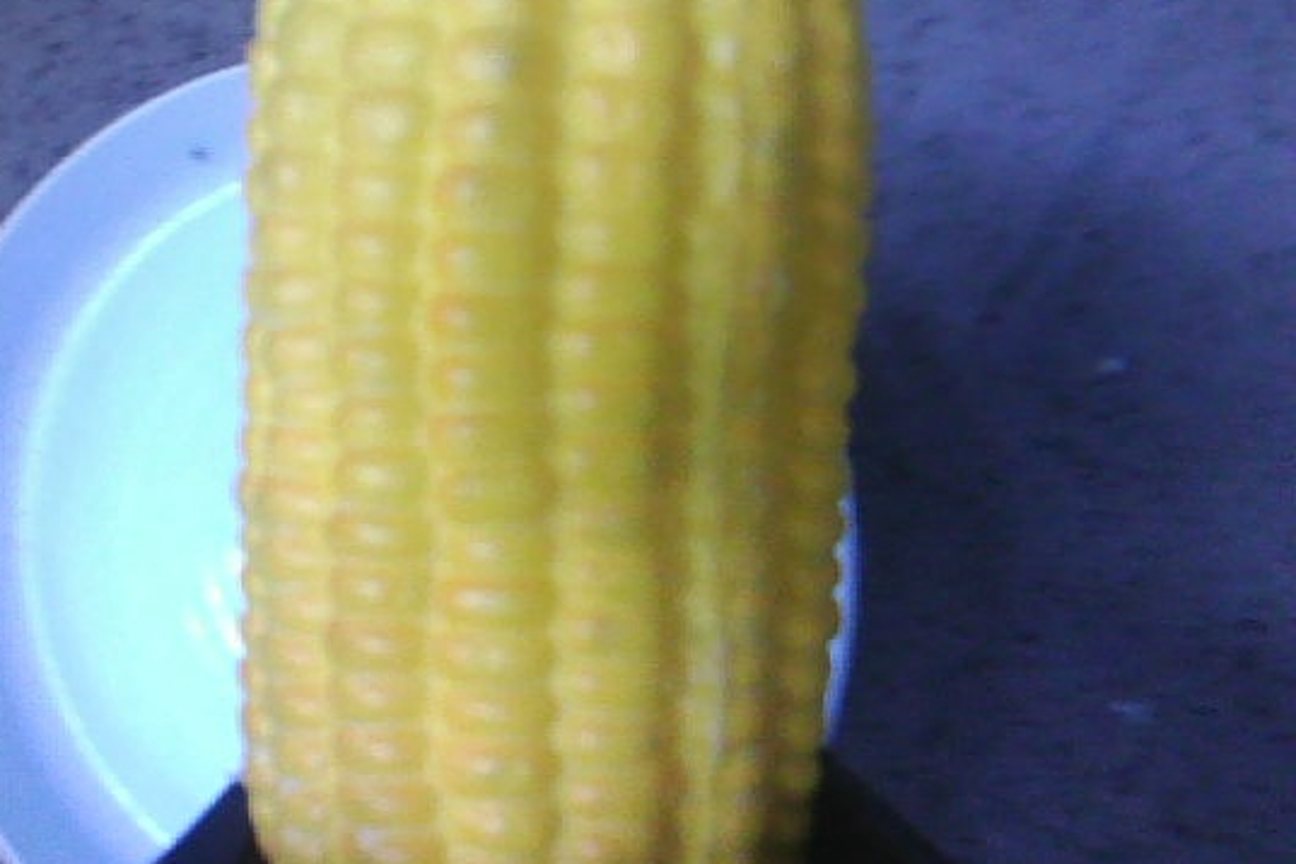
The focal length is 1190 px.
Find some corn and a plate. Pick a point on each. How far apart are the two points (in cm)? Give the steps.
Corn: pixel (558, 184), depth ≈ 7.4 cm
Plate: pixel (66, 517), depth ≈ 24.9 cm
Offset across the image ≈ 9.9 cm
Depth offset = 24.9 − 7.4 = 17.5 cm
Total distance = √(offset across the image² + depth offset²) = √(9.9² + 17.5²) = 20.1 cm
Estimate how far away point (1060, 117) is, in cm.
21.7
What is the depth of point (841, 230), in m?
0.082
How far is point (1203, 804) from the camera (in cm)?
20.2
